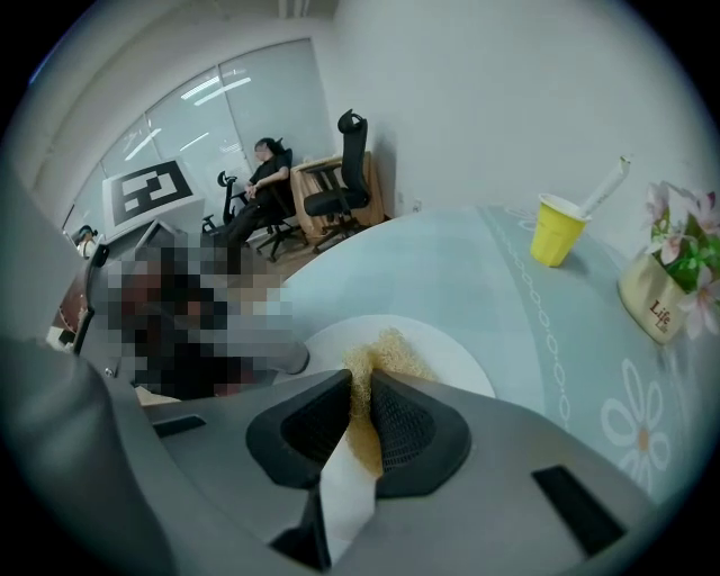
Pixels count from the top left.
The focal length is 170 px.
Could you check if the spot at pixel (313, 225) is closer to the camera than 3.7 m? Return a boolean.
True
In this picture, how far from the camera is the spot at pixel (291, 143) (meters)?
1.56 m
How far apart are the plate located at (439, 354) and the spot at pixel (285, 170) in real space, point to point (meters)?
1.83 m
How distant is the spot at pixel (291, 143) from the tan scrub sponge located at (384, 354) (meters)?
2.41 m
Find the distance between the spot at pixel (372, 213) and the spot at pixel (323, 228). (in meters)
0.57 m
